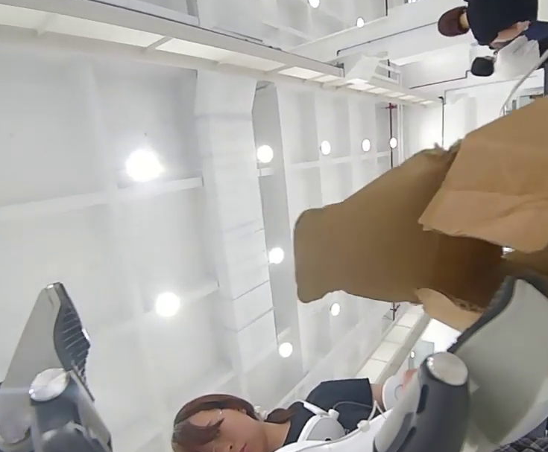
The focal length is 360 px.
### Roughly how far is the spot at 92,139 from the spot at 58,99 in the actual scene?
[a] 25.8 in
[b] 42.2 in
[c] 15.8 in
c

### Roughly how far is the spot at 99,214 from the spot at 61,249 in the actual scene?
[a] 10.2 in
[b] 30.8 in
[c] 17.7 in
c

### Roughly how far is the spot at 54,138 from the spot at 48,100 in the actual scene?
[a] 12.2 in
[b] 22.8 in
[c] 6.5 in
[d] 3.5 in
a

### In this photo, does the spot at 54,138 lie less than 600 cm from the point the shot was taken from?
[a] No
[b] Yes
b

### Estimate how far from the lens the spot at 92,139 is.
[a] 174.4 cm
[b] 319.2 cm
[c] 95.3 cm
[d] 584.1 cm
b

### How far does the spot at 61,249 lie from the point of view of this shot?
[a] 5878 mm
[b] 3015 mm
b

